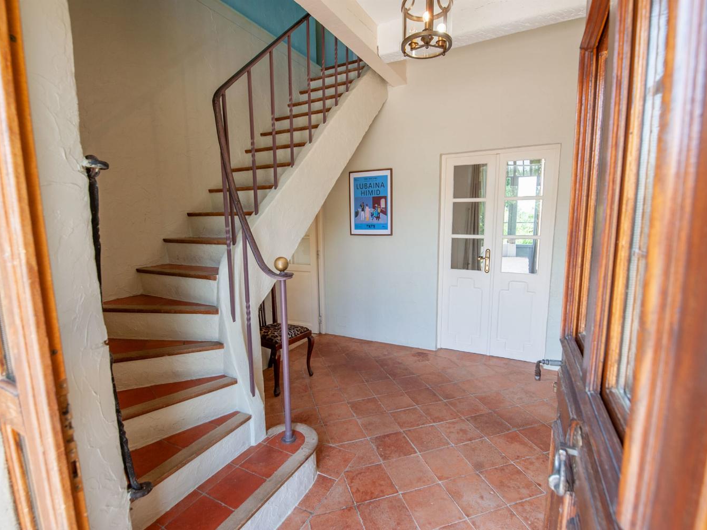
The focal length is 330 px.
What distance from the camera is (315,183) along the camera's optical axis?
8.42 feet

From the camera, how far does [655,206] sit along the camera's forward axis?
324 mm

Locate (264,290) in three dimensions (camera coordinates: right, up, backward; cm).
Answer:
(-54, -16, -206)

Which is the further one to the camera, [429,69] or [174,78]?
[429,69]

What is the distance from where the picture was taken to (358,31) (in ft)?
8.15

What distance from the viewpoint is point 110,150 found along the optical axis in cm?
238

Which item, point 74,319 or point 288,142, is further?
point 288,142

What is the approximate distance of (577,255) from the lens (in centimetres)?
95

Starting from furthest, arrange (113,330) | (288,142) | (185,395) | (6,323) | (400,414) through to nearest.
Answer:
(288,142), (400,414), (113,330), (185,395), (6,323)

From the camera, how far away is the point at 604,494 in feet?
1.58

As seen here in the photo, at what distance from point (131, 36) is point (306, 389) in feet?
10.1

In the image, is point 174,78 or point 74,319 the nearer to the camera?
point 74,319

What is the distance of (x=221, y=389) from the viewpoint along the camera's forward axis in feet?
6.09

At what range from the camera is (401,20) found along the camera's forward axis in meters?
2.64

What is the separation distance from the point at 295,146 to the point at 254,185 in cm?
96

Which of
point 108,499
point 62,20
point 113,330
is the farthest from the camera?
point 113,330

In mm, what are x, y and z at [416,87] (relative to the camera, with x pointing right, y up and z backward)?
(657, 1848, -3481)

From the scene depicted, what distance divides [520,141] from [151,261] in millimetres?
3390

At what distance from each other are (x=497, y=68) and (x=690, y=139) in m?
3.52

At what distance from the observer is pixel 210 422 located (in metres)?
1.82

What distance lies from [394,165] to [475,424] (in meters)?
2.62

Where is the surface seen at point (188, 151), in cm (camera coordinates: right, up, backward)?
(-144, 99, -292)

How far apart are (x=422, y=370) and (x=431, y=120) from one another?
2.55 m
